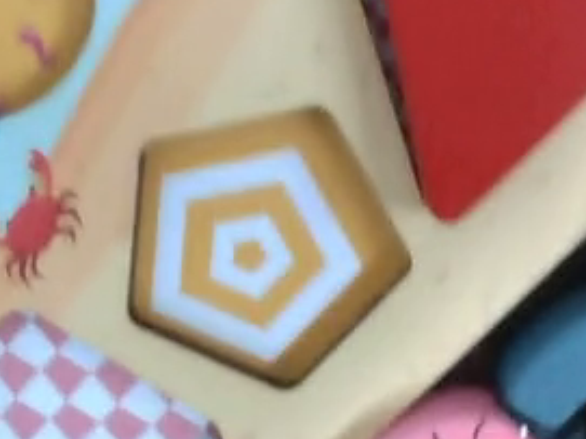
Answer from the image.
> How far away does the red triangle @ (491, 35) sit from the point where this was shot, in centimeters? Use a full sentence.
The red triangle @ (491, 35) is at a depth of 15.5 cm.
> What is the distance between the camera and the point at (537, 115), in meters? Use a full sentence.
From the lens, the point at (537, 115) is about 0.156 m away.
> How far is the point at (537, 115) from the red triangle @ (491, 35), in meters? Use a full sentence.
Measured in 3D, the distance from the point at (537, 115) to the red triangle @ (491, 35) is 0.011 m.
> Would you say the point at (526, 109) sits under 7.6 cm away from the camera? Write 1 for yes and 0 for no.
0
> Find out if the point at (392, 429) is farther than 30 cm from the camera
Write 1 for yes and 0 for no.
0
